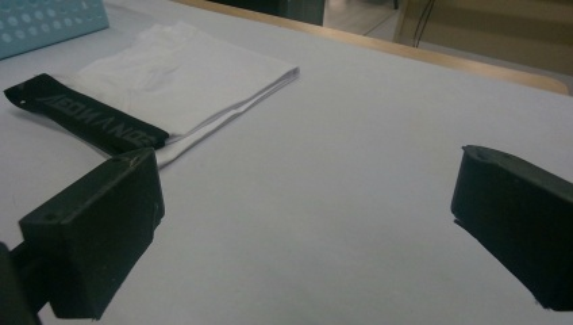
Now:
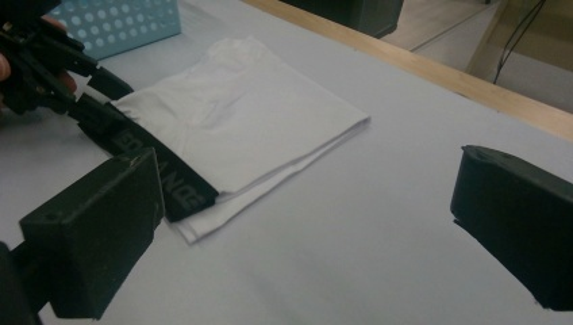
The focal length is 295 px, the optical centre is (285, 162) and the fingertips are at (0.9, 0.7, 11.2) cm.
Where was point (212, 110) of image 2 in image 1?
[152, 77]
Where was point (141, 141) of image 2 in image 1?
[82, 104]
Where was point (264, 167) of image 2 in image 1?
[208, 112]
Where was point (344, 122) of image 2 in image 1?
[276, 73]
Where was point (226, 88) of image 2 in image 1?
[162, 61]
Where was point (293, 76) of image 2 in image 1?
[226, 46]
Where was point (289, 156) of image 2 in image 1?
[230, 102]
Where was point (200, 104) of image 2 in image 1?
[139, 74]
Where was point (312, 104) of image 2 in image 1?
[246, 64]
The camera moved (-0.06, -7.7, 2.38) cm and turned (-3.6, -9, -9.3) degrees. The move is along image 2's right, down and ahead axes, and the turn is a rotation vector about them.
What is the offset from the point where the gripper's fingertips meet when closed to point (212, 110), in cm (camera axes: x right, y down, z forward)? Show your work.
Match in image 1: (152, 77)
Lens distortion: small
Without the rotation = (152, 77) rotated by (3.6, 9, 9.3) degrees = (218, 45)
Parallax in y = 45 - 110 = -65 px
Pixels from centre = 45 - 162 = -117 px
Depth = (focal length · move down - pixels from centre · move ahead) / parallax = (295 · (-7.7) - (-117) · 2.38) / (-65) = (-2271.5 - (-278.46)) / (-65) = -1993.04 / (-65) = 30.7 cm
Right of the camera = (x - centre x) · depth / focal length = (212 - 285) · 30.7 / 295 = -7.6 cm
Down from the camera = (y - centre y) · depth / focal length = (110 - 162) · 30.7 / 295 = -5.4 cm
Offset = (right, down, depth) - fingertips = (-7.6, -5.4, 30.7) - (0.9, 0.7, 11.2) = (-8.5, -6.1, 19.5) cm
Between the fingers? no
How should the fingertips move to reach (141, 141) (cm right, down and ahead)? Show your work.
Match in image 1: (82, 104)
Lens distortion: small
Without the rotation = (82, 104) rotated by (3.6, 9, 9.3) degrees = (153, 64)
Parallax in y = 64 - 141 = -77 px
Pixels from centre = 64 - 162 = -98 px
Depth = (focal length · move down - pixels from centre · move ahead) / parallax = (295 · (-7.7) - (-98) · 2.38) / (-77) = (-2271.5 - (-233.24)) / (-77) = -2038.26 / (-77) = 26.5 cm
Right of the camera ≈ -13.1 cm
Down from the camera ≈ -1.9 cm
Offset = (right, down, depth) - fingertips = (-13.1, -1.9, 26.5) - (0.9, 0.7, 11.2) = (-14.0, -2.6, 15.3) cm
Between the fingers? no
